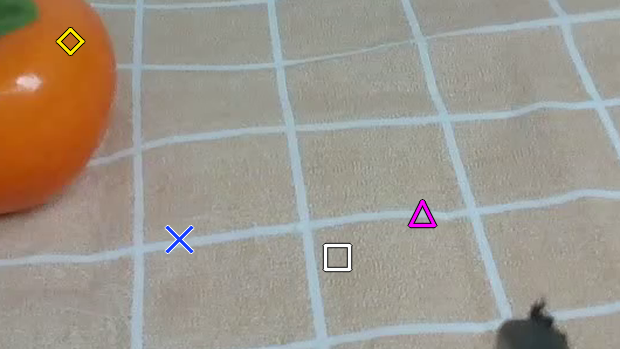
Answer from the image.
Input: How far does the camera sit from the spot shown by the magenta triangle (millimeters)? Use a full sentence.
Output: The camera sees the spot shown by the magenta triangle at a depth of 303 millimetres.
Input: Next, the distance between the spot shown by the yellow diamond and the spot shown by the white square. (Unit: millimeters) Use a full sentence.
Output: The distance separating the spot shown by the yellow diamond and the spot shown by the white square is roughly 94 millimetres.
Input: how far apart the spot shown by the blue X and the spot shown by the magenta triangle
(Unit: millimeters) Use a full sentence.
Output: Measured point to point, the spot shown by the blue X and the spot shown by the magenta triangle are 69 millimetres apart.
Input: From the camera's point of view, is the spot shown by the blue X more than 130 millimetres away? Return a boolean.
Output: True
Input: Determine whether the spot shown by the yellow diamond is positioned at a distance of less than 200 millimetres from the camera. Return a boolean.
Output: False
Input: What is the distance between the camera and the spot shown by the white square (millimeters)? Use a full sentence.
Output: From the viewpoint of this photo, the spot shown by the white square is 293 millimetres away.
